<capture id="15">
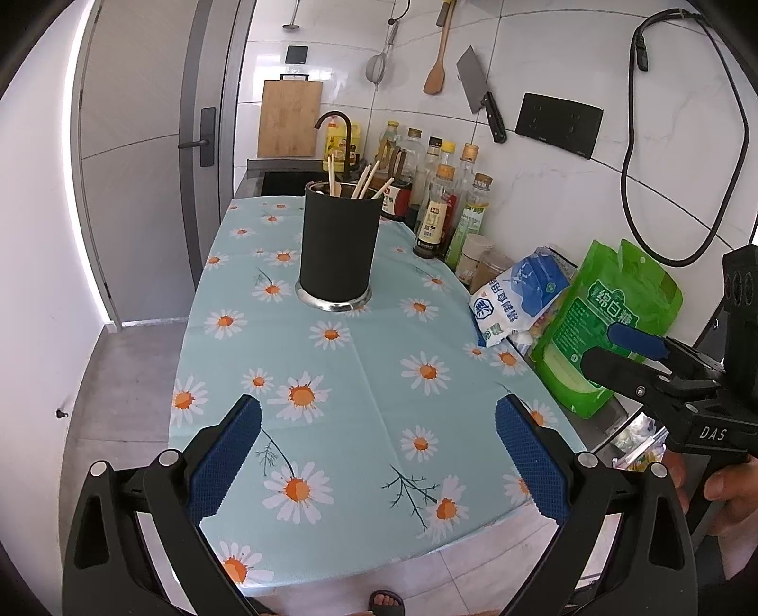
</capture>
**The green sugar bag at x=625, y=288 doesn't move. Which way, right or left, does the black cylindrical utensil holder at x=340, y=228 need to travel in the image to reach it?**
right

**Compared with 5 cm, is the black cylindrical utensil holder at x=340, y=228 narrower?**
no

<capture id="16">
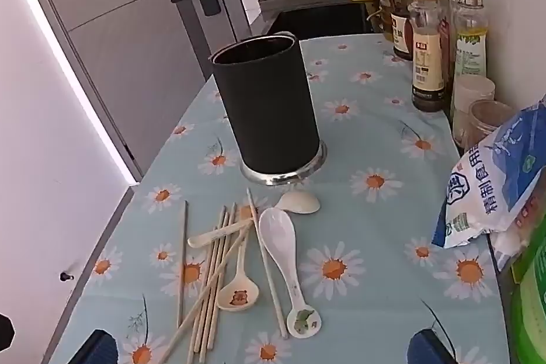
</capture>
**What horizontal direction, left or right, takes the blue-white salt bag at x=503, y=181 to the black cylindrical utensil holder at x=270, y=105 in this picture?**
left

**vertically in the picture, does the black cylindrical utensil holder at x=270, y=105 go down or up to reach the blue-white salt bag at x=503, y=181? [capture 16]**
down

